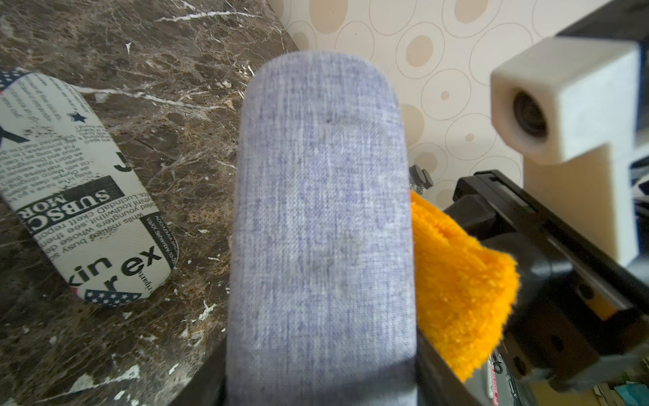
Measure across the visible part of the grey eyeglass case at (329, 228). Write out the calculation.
True size ≈ 5.6 cm
Edge pixels: (233, 228), (411, 228)
Apparent size = 411 − 233 = 178 px
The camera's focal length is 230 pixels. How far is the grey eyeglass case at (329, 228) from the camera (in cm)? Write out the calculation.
Depth = focal length × true size / apparent size = 230 × 5.6 / 178 = 7.2 cm
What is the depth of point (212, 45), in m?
0.340
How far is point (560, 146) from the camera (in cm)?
7.4
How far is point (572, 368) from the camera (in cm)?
9.8
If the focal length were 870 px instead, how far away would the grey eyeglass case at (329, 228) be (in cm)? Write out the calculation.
Depth = focal length × true size / apparent size = 870 × 5.6 / 178 = 27.4 cm
